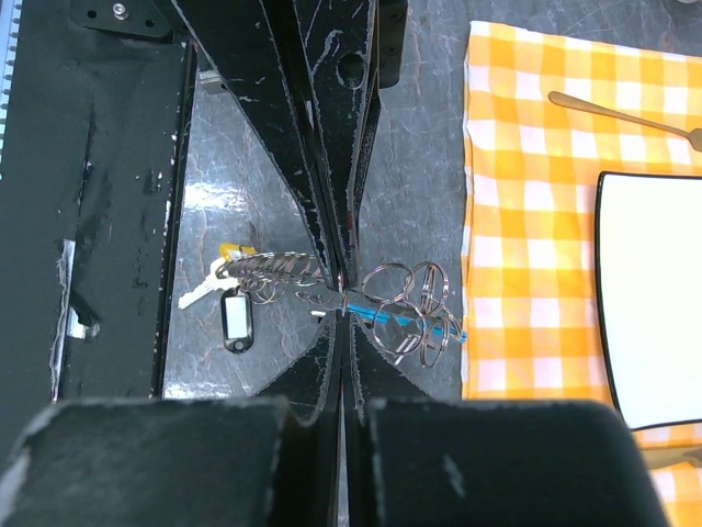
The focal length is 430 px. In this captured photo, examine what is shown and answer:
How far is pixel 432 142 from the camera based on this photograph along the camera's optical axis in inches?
14.20

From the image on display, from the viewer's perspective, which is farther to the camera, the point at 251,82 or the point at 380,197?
the point at 380,197

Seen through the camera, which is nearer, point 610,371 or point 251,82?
point 251,82

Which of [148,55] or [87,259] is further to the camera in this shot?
[148,55]

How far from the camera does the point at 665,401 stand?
1.164 feet

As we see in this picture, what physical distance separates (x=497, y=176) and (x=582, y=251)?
100mm

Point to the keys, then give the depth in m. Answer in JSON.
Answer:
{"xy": [203, 291], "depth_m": 0.314}

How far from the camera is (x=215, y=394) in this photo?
1.014 feet

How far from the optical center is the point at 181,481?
1.22 inches

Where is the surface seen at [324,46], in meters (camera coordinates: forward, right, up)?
(0.108, -0.006, 0.055)

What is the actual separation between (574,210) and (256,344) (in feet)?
0.953

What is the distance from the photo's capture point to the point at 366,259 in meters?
0.340

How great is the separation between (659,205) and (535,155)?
0.390 feet

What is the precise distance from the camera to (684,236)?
0.377 metres

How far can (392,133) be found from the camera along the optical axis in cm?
35.5

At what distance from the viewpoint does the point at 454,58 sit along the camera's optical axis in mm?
373

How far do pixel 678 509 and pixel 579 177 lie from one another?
0.969 ft

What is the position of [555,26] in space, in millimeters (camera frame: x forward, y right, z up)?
(396, 193, 222)
